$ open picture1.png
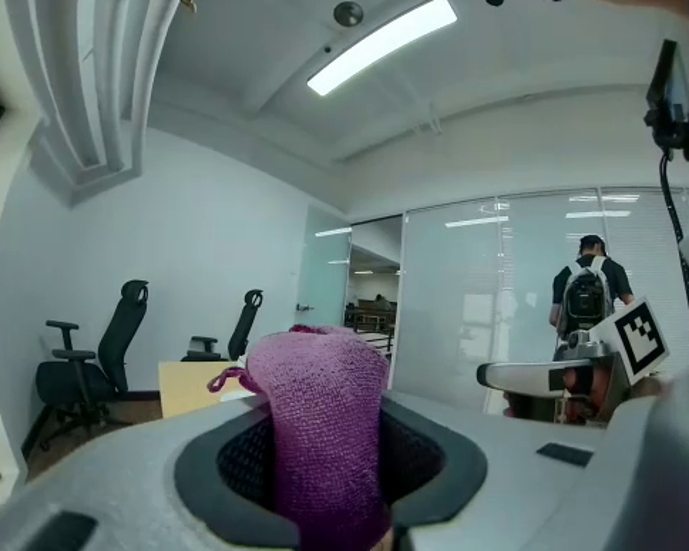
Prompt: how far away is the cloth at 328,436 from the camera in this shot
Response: 0.07 m

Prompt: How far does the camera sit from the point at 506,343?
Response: 1.83 m

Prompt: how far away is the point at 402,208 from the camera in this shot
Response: 2.76 m

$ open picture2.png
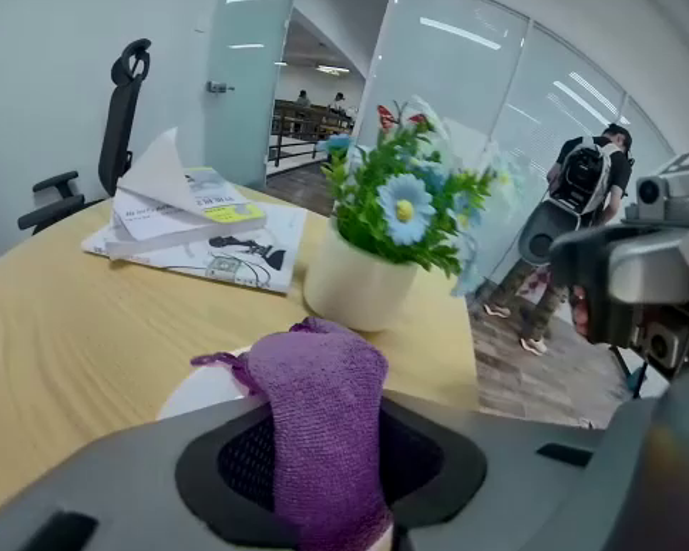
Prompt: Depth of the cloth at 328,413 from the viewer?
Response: 0.08 m

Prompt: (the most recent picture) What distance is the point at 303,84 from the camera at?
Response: 3.87 m

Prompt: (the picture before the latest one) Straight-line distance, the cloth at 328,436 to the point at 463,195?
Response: 2.80 m

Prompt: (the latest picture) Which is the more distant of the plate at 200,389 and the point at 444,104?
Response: the point at 444,104

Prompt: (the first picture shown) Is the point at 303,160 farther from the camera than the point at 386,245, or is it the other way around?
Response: the point at 386,245

